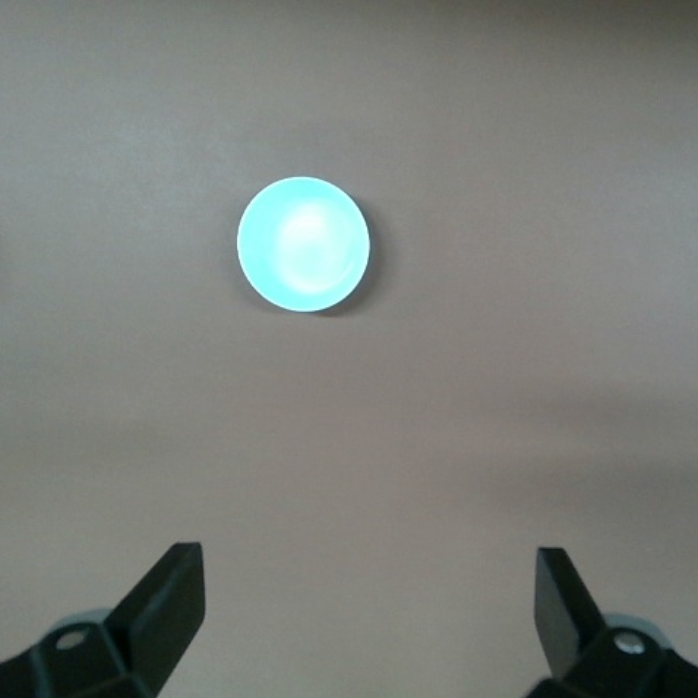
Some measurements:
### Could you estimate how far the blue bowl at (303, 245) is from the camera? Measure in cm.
54.4 cm

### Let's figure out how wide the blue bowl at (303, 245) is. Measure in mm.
124 mm

